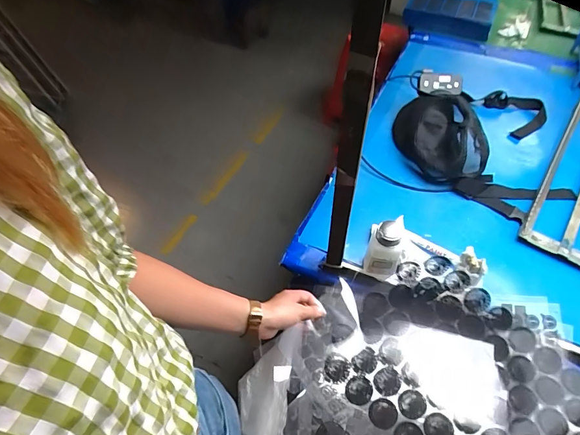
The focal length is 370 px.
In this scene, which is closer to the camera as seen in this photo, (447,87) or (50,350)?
(50,350)

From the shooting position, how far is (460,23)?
1.329 metres

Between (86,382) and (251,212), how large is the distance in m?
1.890

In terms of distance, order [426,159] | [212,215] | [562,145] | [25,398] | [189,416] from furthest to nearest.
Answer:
[212,215], [562,145], [426,159], [189,416], [25,398]

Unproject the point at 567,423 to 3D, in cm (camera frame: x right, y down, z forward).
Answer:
(40.0, 29.6, 48.3)

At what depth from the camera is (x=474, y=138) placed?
794mm

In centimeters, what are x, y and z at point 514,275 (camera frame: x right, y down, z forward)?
(45.6, 11.8, 70.9)

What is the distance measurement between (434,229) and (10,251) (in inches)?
29.45

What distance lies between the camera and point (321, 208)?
2.697ft

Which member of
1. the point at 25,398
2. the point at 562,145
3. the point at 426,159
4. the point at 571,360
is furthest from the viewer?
the point at 562,145

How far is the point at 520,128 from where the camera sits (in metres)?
1.003

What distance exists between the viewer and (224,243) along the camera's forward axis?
7.221 feet

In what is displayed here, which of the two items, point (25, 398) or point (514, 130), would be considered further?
point (514, 130)

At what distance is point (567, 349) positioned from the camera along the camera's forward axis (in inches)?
21.90

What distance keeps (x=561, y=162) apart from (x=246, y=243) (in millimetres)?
1481

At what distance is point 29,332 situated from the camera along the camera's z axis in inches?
6.95

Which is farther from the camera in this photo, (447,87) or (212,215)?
(212,215)

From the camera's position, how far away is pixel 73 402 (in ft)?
0.587

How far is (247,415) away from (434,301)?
35.2 cm

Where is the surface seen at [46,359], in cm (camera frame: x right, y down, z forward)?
(-11.5, 6.8, 17.6)

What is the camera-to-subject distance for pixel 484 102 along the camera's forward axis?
1.075 m

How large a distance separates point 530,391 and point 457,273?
20.5 cm

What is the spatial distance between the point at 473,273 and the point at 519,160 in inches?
19.48
